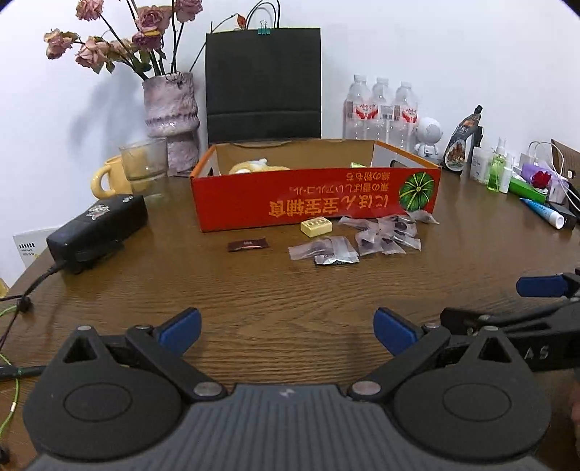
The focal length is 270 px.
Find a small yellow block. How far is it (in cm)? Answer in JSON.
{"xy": [316, 226], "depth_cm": 30.4}
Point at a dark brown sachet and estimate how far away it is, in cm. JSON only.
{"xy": [247, 245], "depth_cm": 28.9}
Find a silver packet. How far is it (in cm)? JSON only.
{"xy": [335, 258], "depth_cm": 25.8}
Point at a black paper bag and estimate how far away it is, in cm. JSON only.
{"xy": [264, 83], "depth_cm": 50.4}
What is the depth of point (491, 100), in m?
0.612
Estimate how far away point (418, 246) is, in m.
0.282
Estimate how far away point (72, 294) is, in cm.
21.5
